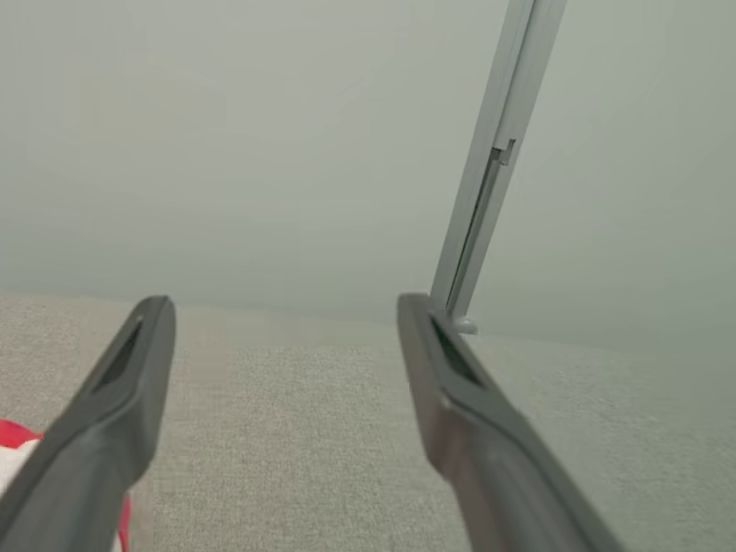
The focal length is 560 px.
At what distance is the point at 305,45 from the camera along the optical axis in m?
0.66

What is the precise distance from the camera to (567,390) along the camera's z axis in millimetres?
449

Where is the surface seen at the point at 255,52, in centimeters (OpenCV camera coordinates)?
(-13.4, -26.8, 65.4)

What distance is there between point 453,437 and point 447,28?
2.277 ft

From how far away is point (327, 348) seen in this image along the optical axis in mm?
439

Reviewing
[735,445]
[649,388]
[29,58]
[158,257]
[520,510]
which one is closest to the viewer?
[520,510]

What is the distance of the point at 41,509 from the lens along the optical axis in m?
0.06

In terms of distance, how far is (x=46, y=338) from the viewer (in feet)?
1.22

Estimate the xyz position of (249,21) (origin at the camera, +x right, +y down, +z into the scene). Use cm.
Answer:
(-13.8, -29.9, 64.0)

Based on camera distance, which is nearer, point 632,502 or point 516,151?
point 632,502

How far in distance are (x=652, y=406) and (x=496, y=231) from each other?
0.40m

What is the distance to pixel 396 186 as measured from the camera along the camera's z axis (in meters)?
0.75

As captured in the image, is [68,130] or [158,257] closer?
[68,130]

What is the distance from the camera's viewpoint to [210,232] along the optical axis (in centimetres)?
72.3

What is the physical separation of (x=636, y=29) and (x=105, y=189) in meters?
0.70

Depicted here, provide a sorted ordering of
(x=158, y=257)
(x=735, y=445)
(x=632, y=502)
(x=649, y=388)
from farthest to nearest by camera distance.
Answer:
(x=158, y=257) → (x=649, y=388) → (x=735, y=445) → (x=632, y=502)

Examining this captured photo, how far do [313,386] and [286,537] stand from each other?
12.9 centimetres

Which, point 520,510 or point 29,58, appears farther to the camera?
point 29,58

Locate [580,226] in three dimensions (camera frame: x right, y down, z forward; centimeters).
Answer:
(29.6, -7.0, 83.3)

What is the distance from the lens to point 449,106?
72.6cm

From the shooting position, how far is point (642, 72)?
76.3 cm

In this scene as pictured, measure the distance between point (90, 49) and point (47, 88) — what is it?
0.232ft

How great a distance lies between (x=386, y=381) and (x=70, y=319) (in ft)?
0.81
